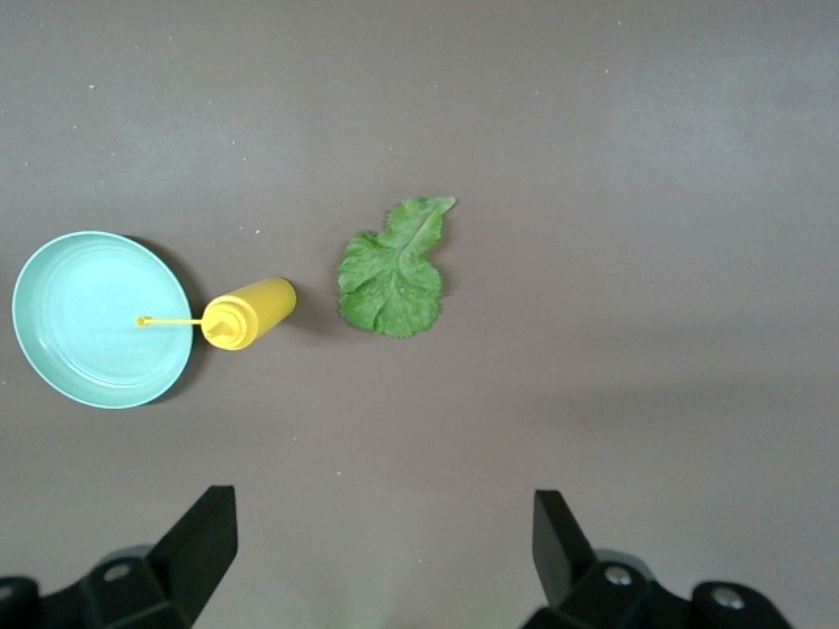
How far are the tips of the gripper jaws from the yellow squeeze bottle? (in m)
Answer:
0.297
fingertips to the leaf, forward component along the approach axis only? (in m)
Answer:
0.394
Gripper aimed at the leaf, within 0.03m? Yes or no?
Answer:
no
